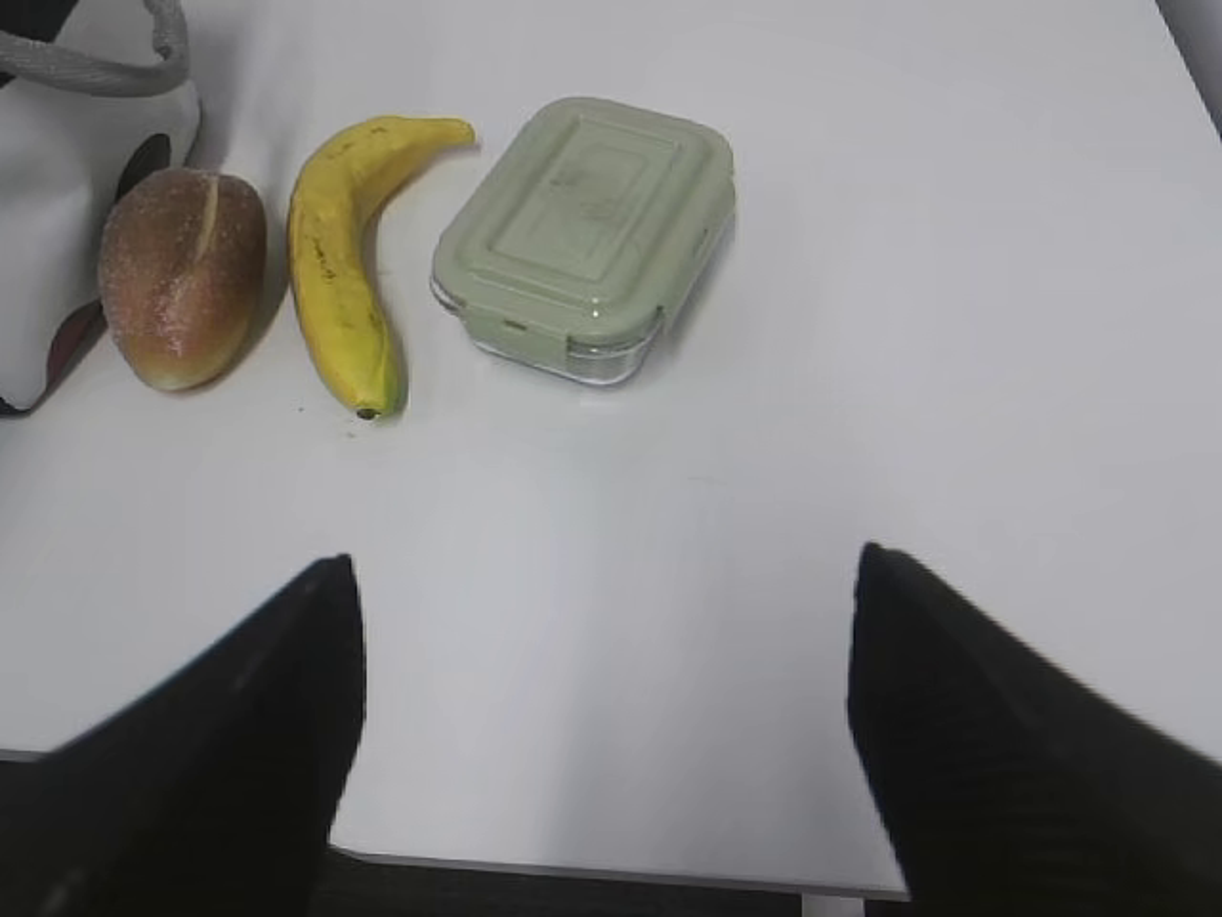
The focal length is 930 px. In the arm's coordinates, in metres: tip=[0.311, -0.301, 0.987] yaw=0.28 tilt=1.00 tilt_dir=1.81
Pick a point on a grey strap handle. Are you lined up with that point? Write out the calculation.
Grey strap handle: at (41, 62)
Going straight down, the gripper lands at: (554, 873)
Offset right in the picture ≈ -0.197 m
Offset up in the picture ≈ 0.262 m
Picture right, in the arm's axes = (cos(yaw), sin(yaw)) = (cos(0.28), sin(0.28)) = (0.961, 0.276)
Picture up, in the arm's axes = (-sin(yaw), cos(yaw)) = (-0.276, 0.961)
Move = offset right * picture right + offset up * picture up = -0.197 * (0.961, 0.276) + 0.262 * (-0.276, 0.961) = (-0.262, 0.197) m
Goal = tip + move = (0.311, -0.301) + (-0.262, 0.197) = (0.049, -0.104) m
Distance to move = sqrt((-0.262)^2 + 0.197^2) = 0.328 m
Lined up (within 0.02 m)? 0.328 >= 0.02, so no
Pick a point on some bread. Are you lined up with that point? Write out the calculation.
Bread: at (184, 239)
Going straight down, the gripper lands at: (554, 873)
Offset right in the picture ≈ -0.160 m
Offset up in the picture ≈ 0.240 m
Picture right, in the arm's axes = (cos(yaw), sin(yaw)) = (cos(0.28), sin(0.28)) = (0.961, 0.276)
Picture up, in the arm's axes = (-sin(yaw), cos(yaw)) = (-0.276, 0.961)
Move = offset right * picture right + offset up * picture up = -0.160 * (0.961, 0.276) + 0.240 * (-0.276, 0.961) = (-0.220, 0.186) m
Goal = tip + move = (0.311, -0.301) + (-0.220, 0.186) = (0.091, -0.115) m
Distance to move = sqrt((-0.220)^2 + 0.186^2) = 0.288 m
Lined up (within 0.02 m)? 0.288 >= 0.02, so no
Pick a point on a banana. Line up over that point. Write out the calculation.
Banana: at (354, 172)
Going straight down, the gripper lands at: (554, 873)
Offset right in the picture ≈ -0.103 m
Offset up in the picture ≈ 0.308 m
Picture right, in the arm's axes = (cos(yaw), sin(yaw)) = (cos(0.28), sin(0.28)) = (0.961, 0.276)
Picture up, in the arm's axes = (-sin(yaw), cos(yaw)) = (-0.276, 0.961)
Move = offset right * picture right + offset up * picture up = -0.103 * (0.961, 0.276) + 0.308 * (-0.276, 0.961) = (-0.184, 0.268) m
Goal = tip + move = (0.311, -0.301) + (-0.184, 0.268) = (0.127, -0.033) m
Distance to move = sqrt((-0.184)^2 + 0.268^2) = 0.325 m
Lined up already (within 0.02 m)? 0.325 >= 0.02, so no
